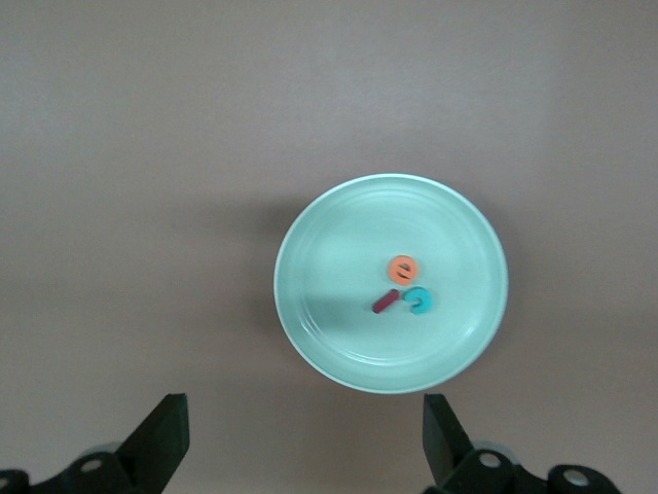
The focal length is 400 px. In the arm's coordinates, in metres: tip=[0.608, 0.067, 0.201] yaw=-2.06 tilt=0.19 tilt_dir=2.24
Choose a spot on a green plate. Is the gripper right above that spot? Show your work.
Green plate: at (339, 268)
Spot straight below the gripper: (337, 263)
Gap right in the image ≈ 0.002 m
Gap up in the image ≈ -0.004 m
Image right, in the arm's axes = (cos(yaw), sin(yaw)) = (cos(-2.06), sin(-2.06)) = (-0.470, -0.883)
Image up, in the arm's axes = (-sin(yaw), cos(yaw)) = (0.883, -0.470)
Move = gap right × image right + gap up × image up = 0.002 × (-0.470, -0.883) + (-0.004) × (0.883, -0.470) = (-0.004, 0.000) m
Goal = tip + move = (0.608, 0.067) + (-0.004, 0.000) = (0.604, 0.067) m
Length of the move = √((-0.004)² + 0.000²) = 0.004 m
Lined up (within 0.02 m)? 0.004 < 0.02, so yes
